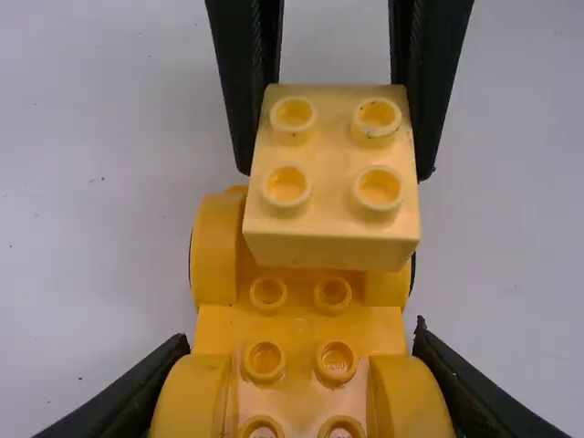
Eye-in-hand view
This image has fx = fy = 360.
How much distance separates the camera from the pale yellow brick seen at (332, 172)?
approximately 70 mm

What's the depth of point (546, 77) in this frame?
approximately 196 mm

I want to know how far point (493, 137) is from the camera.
approximately 165 mm

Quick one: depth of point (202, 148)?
approximately 156 mm

